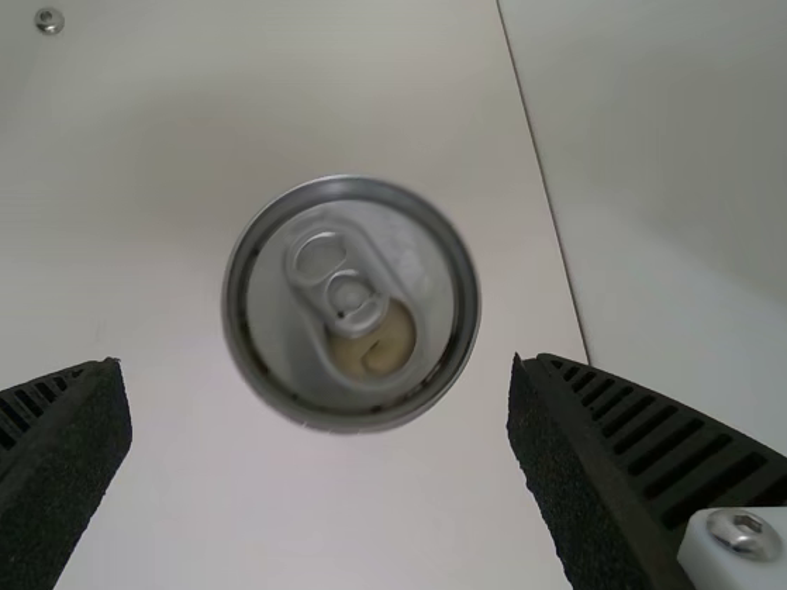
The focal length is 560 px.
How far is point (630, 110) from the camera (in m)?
0.261
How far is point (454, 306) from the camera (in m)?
0.258
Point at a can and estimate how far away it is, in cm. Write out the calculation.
Position in the image: (352, 289)
Endpoints: (223, 304), (479, 304)
Apparent size = 479 − 223 = 256 px
Real size ≈ 11.9 cm
Distance = focal length × real size ÷ apparent size = 560 × 11.9 ÷ 256 = 26.0 cm
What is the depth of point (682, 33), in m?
0.265
